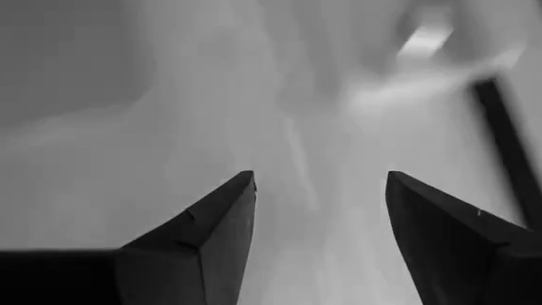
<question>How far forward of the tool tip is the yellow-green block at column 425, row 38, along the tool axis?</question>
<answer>17.0 centimeters from the fingertips.</answer>
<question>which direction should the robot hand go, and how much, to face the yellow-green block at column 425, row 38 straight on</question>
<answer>I'd say 10.1 centimeters right and 4.3 centimeters up.</answer>
